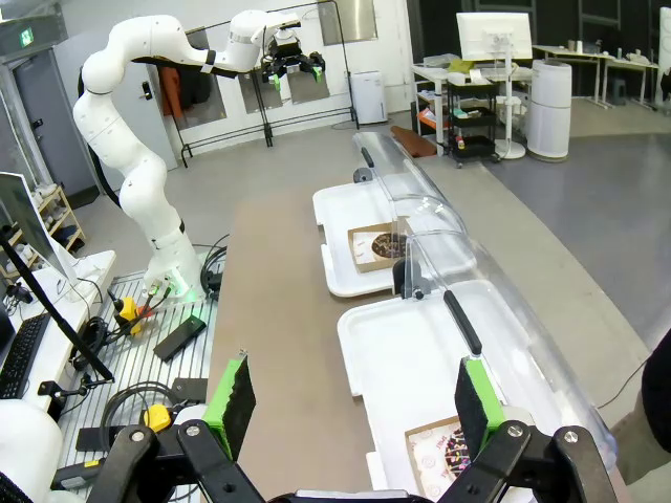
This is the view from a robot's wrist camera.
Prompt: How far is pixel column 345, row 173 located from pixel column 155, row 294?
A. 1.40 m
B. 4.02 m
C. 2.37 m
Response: C.

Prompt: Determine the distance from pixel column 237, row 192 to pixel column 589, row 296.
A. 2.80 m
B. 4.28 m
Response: A.

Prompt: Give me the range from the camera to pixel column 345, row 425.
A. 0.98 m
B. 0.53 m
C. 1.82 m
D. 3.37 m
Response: B.

